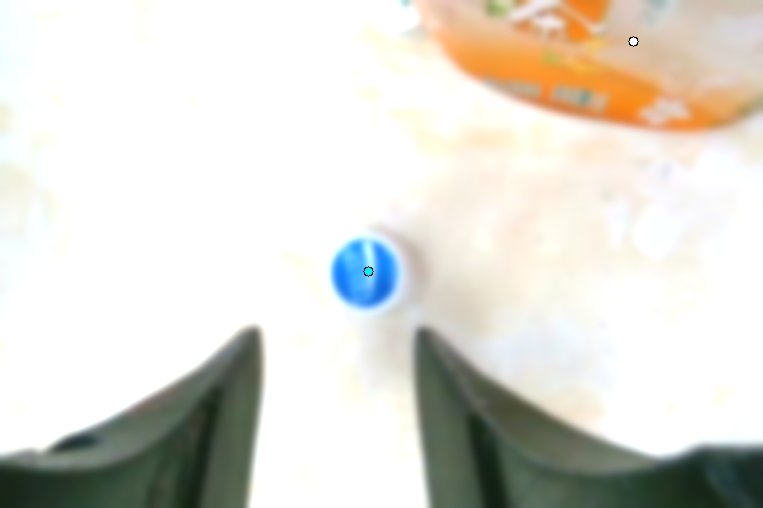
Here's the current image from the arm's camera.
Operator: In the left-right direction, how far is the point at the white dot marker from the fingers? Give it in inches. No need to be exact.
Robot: 3 inches to the right, approximately.
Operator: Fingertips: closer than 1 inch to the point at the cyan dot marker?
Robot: No
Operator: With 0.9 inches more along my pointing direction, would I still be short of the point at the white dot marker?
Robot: Yes
